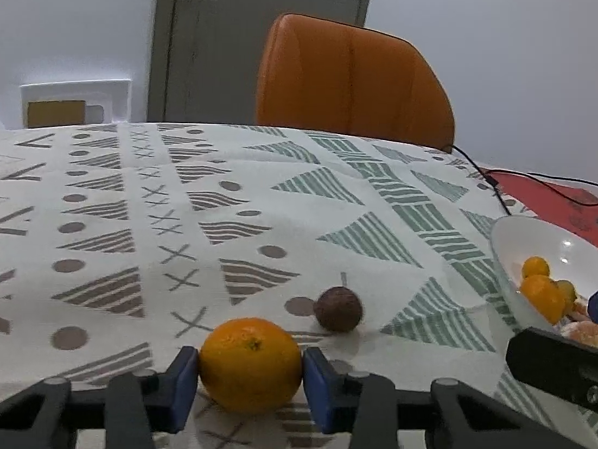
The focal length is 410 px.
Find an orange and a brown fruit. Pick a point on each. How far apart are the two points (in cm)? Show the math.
Orange: pixel (249, 359), depth ≈ 14.3 cm
Brown fruit: pixel (336, 308), depth ≈ 20.3 cm
Offset in the image plane ≈ 4.5 cm
Depth offset = 20.3 − 14.3 = 6.0 cm
Total distance = √(offset in the image plane² + depth offset²) = √(4.5² + 6.0²) = 7.5 cm
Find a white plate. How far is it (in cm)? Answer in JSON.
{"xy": [577, 261], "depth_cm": 28.5}
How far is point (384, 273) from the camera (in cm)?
26.0
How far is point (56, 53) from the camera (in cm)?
128.9
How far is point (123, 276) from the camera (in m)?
0.21
